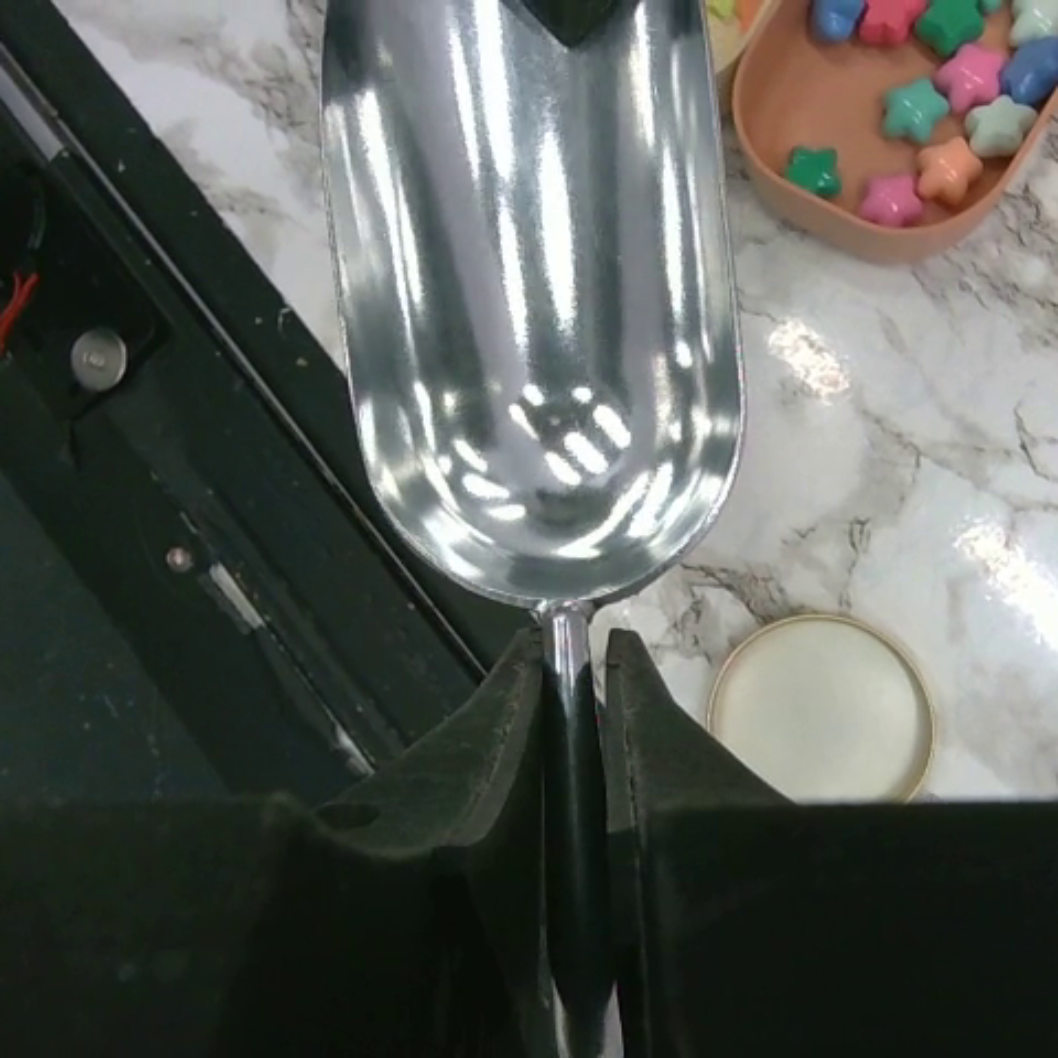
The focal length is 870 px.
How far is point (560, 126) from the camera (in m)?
0.130
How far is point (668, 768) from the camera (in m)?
0.085
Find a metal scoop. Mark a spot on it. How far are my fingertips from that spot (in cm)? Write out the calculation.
Where the fingertips would meet: pixel (583, 648), depth ≈ 14.9 cm
Metal scoop: pixel (532, 247), depth ≈ 12.9 cm
Forward = object depth − fingertip depth = 12.9 − 14.9 = -2.0 cm
Right of the fingertips ≈ -0.7 cm
Down from the fingertips ≈ -6.2 cm
Total distance = √(forward² + right² + down²) = √((-2.0)² + (-0.7)² + (-6.2)²) = 6.6 cm
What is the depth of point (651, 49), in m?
0.132
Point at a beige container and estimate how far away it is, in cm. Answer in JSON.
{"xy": [805, 93], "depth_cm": 33.4}
